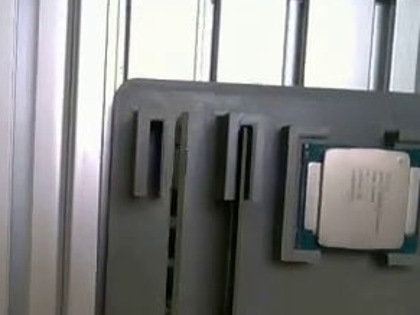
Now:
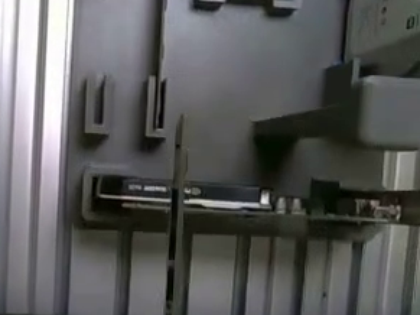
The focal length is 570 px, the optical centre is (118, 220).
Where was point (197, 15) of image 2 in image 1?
[278, 271]
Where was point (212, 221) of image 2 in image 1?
out of view
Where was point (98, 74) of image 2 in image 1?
out of view
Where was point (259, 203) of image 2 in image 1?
out of view
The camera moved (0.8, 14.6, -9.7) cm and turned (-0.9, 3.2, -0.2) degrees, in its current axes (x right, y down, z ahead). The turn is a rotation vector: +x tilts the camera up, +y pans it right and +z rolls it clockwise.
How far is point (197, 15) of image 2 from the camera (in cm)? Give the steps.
In image 1: (278, 271)
Lens distortion: small
Corrected for the turn = (278, 271) rotated by (0.9, -3.2, 0.2) degrees = (244, 262)
Shift in y = 262 − 15 = 247 px
Pixels from centre = 262 − 220 = 42 px
Depth = (focal length × move down − pixels from centre × move ahead) / shift = (570 × 14.6 − 42 × (-9.7)) / 247 = (8322 − (-407.4)) / 247 = 8729.4 / 247 = 35.3 cm
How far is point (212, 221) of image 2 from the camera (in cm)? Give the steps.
In image 1: out of view, so can't triangulate
Depth by eye ≈ 36.8 cm
